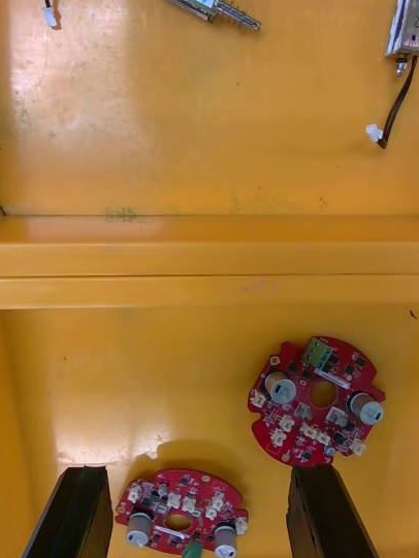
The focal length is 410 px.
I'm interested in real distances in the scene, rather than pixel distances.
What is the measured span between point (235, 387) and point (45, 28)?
23.5 cm

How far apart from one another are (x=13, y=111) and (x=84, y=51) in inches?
1.97

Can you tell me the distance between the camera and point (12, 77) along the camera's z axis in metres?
0.214

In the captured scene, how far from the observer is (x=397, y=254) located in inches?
7.35

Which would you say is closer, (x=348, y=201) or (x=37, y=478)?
(x=348, y=201)

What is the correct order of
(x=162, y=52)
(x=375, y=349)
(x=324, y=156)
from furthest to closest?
(x=375, y=349) > (x=324, y=156) > (x=162, y=52)

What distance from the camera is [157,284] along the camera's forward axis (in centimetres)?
18.3

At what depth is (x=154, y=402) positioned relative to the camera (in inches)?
10.62

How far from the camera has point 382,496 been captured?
0.306m

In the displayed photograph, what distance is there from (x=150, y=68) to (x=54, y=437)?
241mm

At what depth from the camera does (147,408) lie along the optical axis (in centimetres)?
27.1

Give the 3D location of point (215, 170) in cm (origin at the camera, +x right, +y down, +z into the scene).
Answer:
(0.3, -6.2, 23.5)

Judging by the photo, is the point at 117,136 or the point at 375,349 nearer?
the point at 117,136

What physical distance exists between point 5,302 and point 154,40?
6.07 inches

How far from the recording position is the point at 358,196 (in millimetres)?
244

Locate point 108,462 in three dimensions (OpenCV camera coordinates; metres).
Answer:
(-0.071, 0.130, 0.281)

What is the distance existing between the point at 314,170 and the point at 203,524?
253 millimetres

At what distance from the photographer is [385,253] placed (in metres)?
0.186

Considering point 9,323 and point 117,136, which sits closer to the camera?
point 117,136

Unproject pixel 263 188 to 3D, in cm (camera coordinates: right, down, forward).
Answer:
(3.2, -5.3, 23.9)

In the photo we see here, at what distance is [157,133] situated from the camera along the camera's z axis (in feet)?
0.745

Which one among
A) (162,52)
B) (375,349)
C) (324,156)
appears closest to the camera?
(162,52)

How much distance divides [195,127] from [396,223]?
0.416ft
